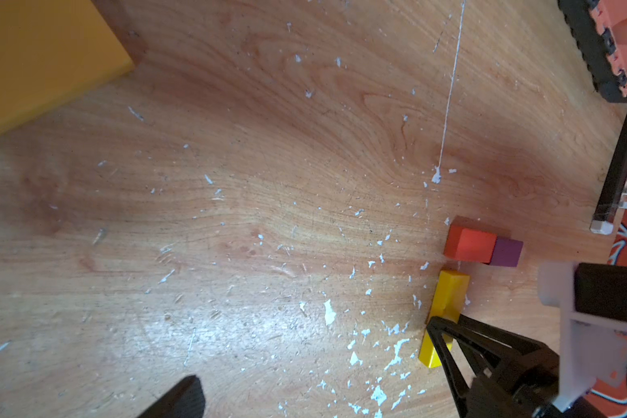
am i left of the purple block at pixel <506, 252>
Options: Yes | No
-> Yes
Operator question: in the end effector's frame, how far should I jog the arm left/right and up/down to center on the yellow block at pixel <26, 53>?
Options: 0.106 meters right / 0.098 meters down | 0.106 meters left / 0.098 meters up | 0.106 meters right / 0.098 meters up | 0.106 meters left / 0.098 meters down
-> 0.106 meters left / 0.098 meters up
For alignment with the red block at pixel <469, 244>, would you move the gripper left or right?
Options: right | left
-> right
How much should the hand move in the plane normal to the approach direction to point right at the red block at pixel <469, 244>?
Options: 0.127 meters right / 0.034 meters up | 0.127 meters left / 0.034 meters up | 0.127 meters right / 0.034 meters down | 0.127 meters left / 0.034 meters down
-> 0.127 meters right / 0.034 meters down
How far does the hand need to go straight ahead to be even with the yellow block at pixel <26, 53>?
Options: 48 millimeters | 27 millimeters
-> 48 millimeters
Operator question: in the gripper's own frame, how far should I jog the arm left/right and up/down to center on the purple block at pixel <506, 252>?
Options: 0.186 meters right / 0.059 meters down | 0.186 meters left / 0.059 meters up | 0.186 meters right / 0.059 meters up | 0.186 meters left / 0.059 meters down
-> 0.186 meters right / 0.059 meters down
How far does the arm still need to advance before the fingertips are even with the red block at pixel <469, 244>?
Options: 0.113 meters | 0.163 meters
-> 0.163 meters
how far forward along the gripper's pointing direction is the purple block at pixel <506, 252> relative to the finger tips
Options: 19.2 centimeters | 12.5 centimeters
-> 19.2 centimeters
